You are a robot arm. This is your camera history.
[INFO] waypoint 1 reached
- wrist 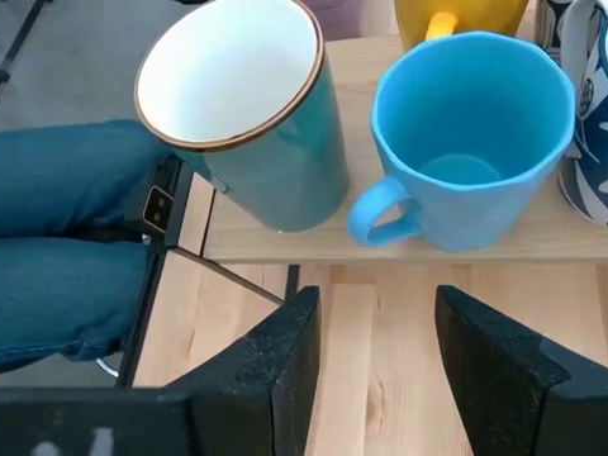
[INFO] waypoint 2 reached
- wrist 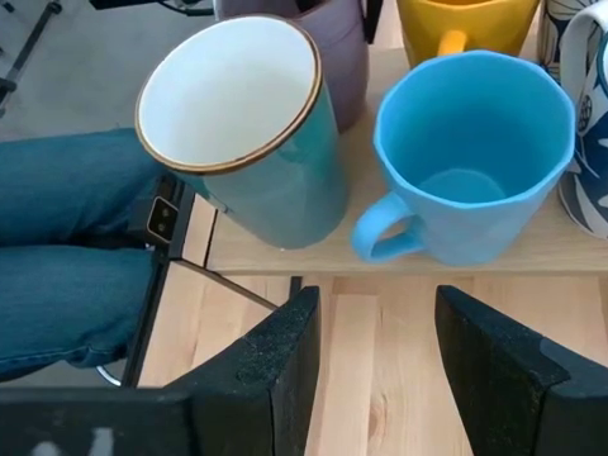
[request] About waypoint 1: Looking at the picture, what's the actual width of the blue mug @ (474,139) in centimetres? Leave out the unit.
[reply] 8.3
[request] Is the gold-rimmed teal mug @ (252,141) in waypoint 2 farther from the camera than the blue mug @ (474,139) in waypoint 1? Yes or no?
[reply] No.
